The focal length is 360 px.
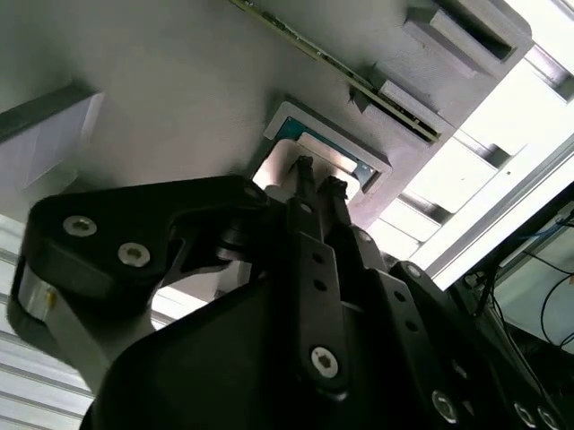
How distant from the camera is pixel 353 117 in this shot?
0.157 m

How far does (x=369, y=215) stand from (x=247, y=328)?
12.6 cm

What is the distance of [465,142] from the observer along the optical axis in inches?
6.71

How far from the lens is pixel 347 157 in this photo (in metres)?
0.156

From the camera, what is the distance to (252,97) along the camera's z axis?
0.154m

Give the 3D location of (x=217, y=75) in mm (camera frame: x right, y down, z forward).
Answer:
(-29, -58, 149)

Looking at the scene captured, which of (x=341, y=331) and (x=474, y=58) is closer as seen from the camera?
(x=341, y=331)

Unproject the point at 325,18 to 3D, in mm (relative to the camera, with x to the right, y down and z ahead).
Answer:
(15, -76, 137)

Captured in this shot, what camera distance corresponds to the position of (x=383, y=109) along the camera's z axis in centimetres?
13.4

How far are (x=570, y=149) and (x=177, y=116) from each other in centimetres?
18.8

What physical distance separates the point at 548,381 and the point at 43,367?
6.257 feet

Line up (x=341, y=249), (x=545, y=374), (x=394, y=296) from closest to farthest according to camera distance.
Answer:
(x=394, y=296) < (x=341, y=249) < (x=545, y=374)

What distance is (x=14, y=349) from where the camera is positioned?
0.261 m

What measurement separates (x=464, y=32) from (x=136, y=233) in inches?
4.70

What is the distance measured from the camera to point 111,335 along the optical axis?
0.217ft

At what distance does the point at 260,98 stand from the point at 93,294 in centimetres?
11.1

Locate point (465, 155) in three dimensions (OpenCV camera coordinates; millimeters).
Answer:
(89, -28, 174)

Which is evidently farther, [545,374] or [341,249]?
[545,374]

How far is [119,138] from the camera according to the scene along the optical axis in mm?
165

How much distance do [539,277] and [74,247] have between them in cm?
137.9

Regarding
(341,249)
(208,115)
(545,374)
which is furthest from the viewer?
(545,374)

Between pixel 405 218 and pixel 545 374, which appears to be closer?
pixel 405 218

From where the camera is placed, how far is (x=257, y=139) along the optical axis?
16.4 cm
